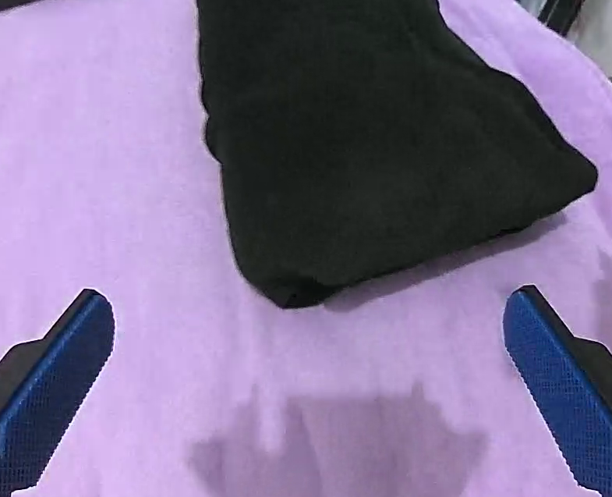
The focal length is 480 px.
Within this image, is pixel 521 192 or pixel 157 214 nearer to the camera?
pixel 521 192

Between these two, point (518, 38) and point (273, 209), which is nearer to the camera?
point (273, 209)

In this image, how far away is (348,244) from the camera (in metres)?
0.302

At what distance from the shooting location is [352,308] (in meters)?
0.361

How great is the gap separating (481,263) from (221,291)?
0.206 m

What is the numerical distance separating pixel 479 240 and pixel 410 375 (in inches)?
4.26

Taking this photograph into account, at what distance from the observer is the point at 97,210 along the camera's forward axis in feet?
1.252

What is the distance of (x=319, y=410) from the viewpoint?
1.064 ft

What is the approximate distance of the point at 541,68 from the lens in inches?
17.96

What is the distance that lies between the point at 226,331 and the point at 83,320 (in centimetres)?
25.3

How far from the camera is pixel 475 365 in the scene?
13.38 inches

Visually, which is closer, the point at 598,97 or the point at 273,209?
the point at 273,209

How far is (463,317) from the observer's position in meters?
0.356

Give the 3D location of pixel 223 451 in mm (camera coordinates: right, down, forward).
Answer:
(-55, 139, 304)

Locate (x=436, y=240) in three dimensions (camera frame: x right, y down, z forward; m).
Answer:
(0.086, -0.004, 0.311)

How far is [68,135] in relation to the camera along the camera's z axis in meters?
0.417

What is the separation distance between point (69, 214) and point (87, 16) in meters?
0.296

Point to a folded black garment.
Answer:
[359,111]
